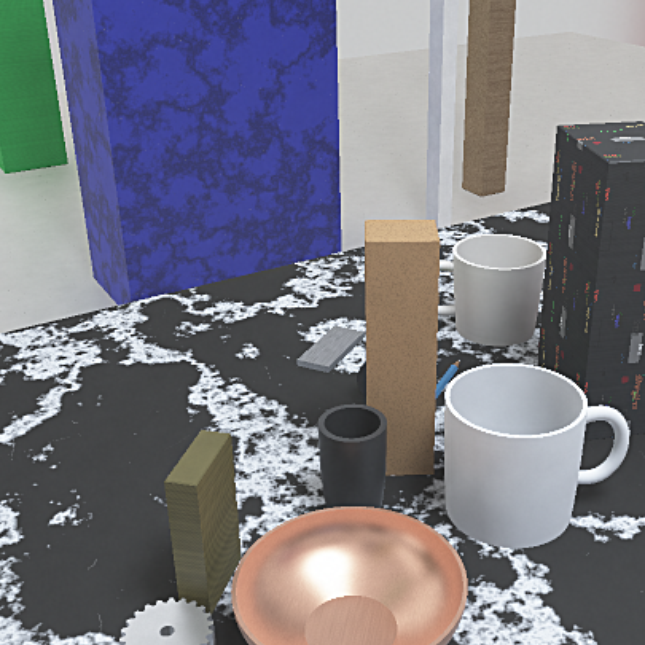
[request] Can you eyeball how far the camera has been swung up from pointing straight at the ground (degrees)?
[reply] 63°
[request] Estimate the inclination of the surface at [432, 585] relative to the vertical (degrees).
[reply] 51°
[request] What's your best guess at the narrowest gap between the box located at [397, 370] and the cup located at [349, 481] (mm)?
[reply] 6 mm
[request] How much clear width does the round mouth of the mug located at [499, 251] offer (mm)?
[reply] 82 mm
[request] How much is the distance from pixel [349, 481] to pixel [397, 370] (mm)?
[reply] 84 mm
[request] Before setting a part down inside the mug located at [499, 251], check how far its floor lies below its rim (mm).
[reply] 79 mm
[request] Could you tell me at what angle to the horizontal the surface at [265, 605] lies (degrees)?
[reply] 37°
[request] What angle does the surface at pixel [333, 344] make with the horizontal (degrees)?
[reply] 0°
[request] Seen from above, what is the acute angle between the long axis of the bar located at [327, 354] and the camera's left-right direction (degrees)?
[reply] 62°
